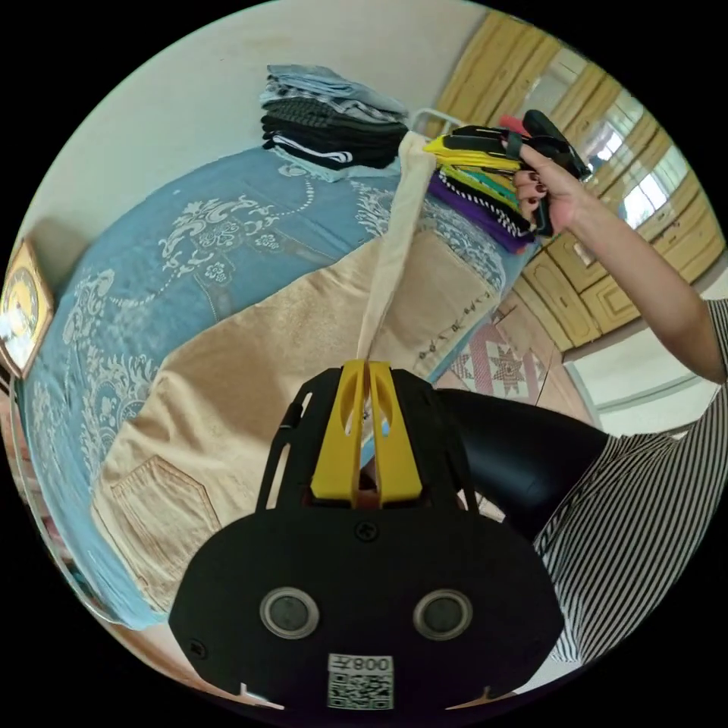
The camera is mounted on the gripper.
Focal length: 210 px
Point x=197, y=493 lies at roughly 9.7 inches from the camera.
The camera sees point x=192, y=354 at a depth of 12.2 inches.
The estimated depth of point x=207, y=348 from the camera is 12.7 inches.
